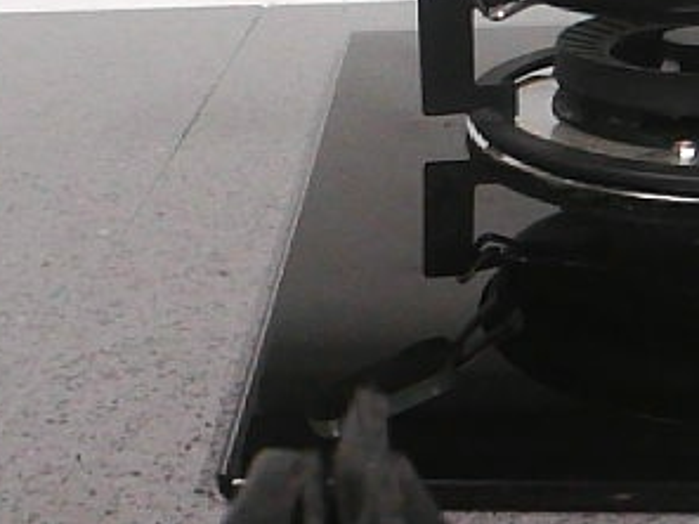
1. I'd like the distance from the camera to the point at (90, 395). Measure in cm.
The point at (90, 395) sits about 29.7cm away.
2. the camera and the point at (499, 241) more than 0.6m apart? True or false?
False
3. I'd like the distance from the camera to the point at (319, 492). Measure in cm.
It's 11.4cm away.
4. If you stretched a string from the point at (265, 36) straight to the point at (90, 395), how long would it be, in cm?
That's roughly 38.1cm.
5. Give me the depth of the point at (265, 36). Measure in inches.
About 25.3in from the camera.
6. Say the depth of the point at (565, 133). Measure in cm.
Approximately 42.4cm.
